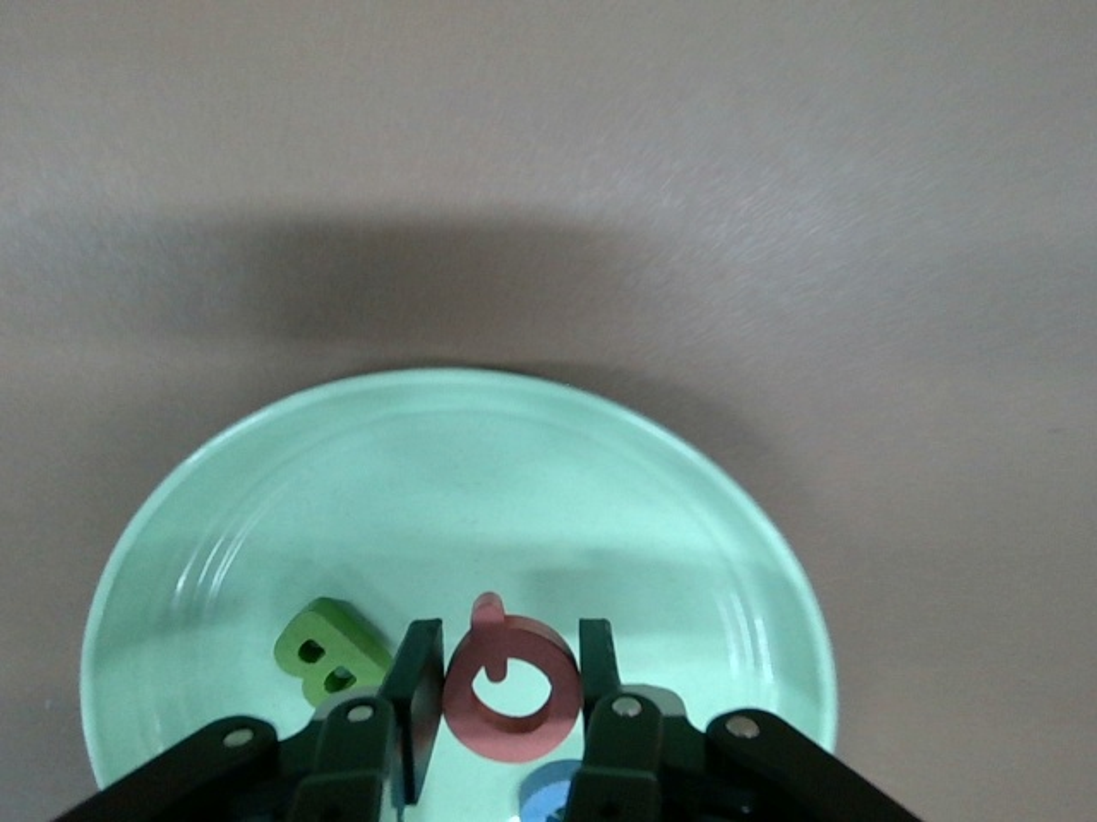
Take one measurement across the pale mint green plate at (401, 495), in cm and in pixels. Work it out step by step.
True size: about 17.6 cm
Edges: (100, 584), (788, 550)
Apparent size = sqrt((788 - 100)^2 + (584 - 550)^2) = 689 px
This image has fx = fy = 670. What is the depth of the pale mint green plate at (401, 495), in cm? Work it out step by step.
Distance = focal length * true size / apparent size = 670 * 17.6 / 689 = 17.1 cm
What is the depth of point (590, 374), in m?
0.181
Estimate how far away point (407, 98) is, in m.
0.165
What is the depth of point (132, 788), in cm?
9.6
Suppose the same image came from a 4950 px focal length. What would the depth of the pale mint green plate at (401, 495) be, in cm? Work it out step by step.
Distance = focal length * true size / apparent size = 4950 * 17.6 / 689 = 126.4 cm
